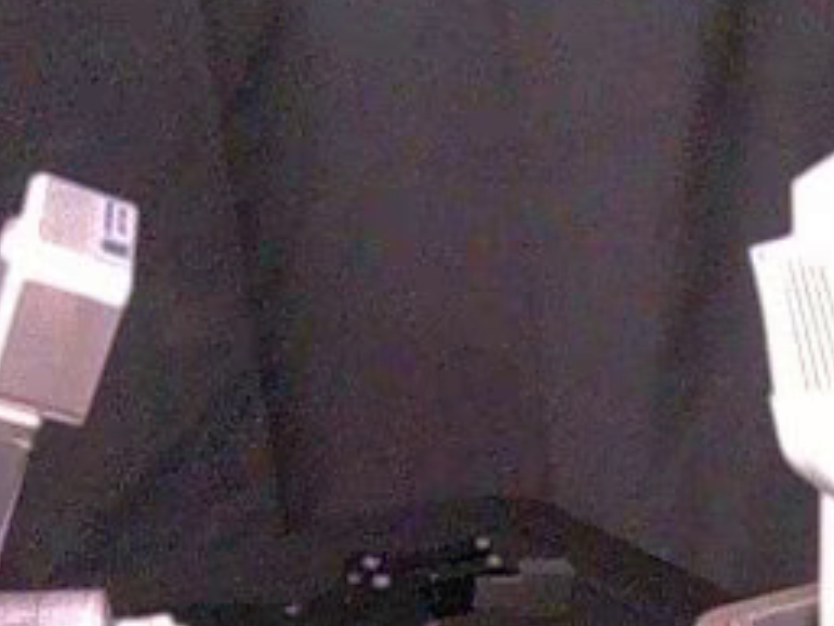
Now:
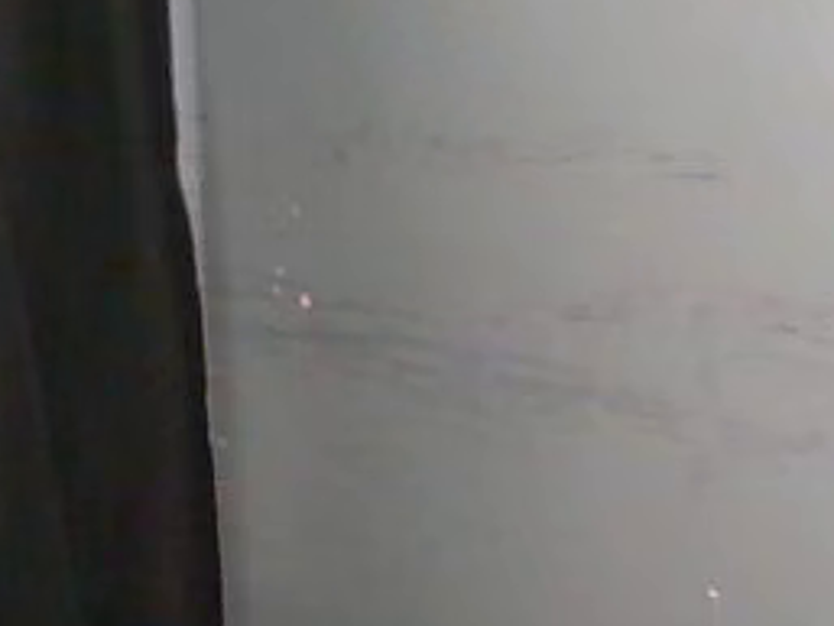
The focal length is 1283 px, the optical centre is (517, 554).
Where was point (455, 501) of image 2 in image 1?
out of view
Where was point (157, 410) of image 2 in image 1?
out of view
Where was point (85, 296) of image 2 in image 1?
out of view
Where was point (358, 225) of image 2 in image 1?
out of view
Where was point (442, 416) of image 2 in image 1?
out of view
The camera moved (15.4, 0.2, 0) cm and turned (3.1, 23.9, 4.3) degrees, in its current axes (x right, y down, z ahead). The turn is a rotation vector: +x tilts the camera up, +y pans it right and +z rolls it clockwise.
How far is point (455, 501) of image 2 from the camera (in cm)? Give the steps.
Same point in image 1: out of view, so can't triangulate
Estimated depth ≈ 84.4 cm
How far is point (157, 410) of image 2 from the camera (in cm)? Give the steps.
Same point in image 1: out of view, so can't triangulate
Estimated depth ≈ 90.7 cm
